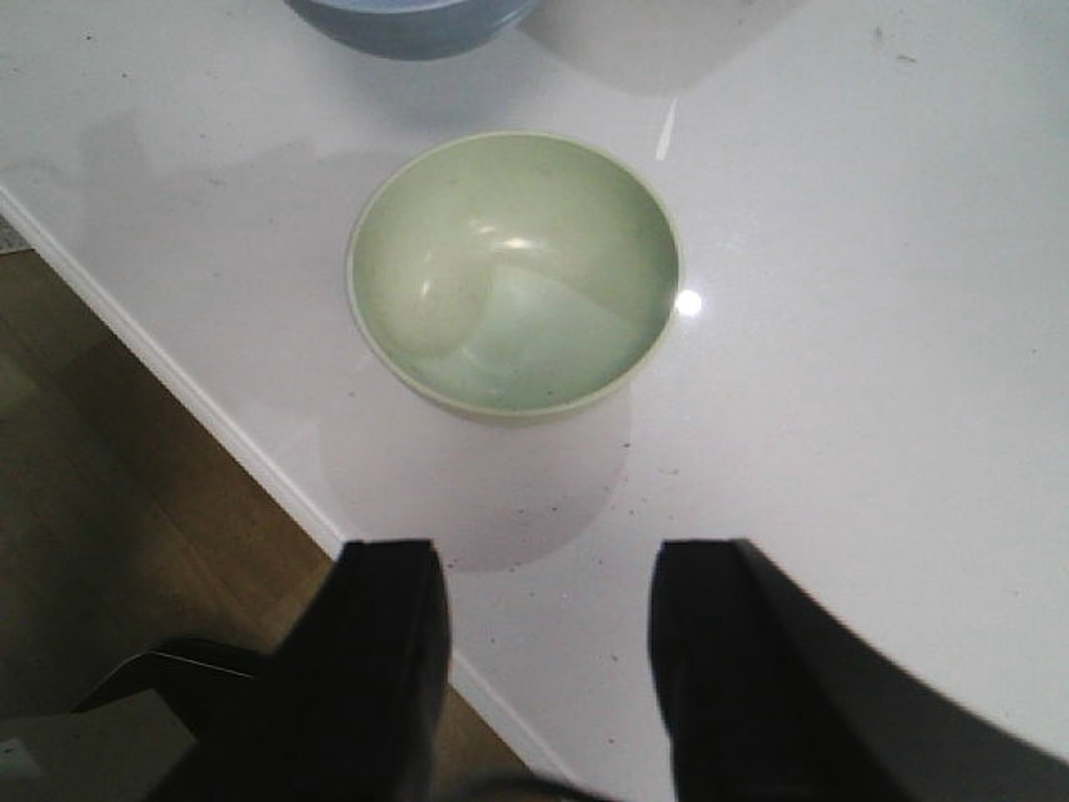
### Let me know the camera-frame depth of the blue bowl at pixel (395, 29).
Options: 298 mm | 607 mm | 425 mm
298 mm

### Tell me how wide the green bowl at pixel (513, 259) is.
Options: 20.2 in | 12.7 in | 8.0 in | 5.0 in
5.0 in

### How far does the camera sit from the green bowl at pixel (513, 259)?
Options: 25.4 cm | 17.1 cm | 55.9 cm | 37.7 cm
37.7 cm

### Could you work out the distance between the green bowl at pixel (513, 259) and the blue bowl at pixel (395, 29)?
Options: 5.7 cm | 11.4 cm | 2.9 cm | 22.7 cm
11.4 cm

